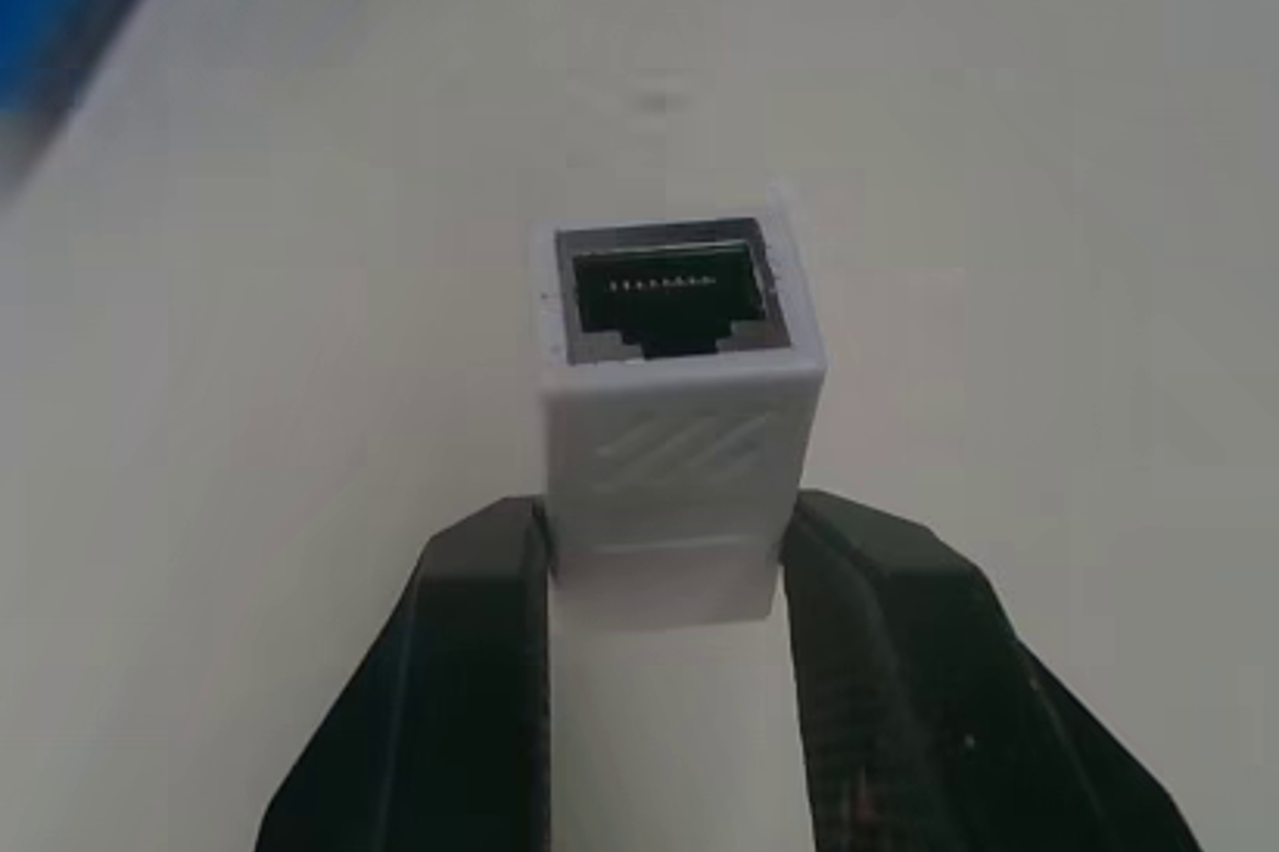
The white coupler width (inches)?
About 0.7 inches across.

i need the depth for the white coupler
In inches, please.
Close to 3.3 inches.

